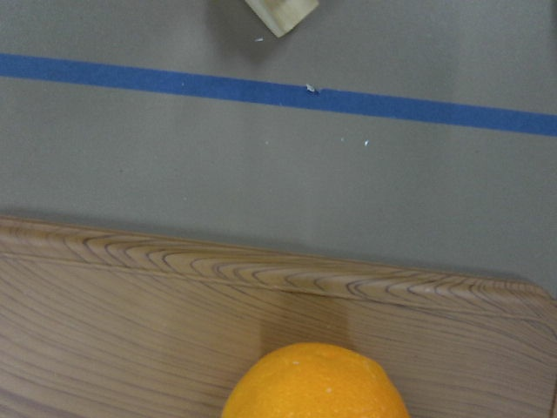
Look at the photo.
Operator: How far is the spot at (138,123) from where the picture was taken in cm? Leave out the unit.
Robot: 18.4
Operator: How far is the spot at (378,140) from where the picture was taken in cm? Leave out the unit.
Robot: 19.0
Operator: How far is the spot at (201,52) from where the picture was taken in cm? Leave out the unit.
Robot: 18.3
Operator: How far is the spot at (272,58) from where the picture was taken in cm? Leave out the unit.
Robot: 18.4
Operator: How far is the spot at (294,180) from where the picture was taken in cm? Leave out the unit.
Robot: 18.9
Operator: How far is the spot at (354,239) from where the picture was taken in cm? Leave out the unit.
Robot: 19.3
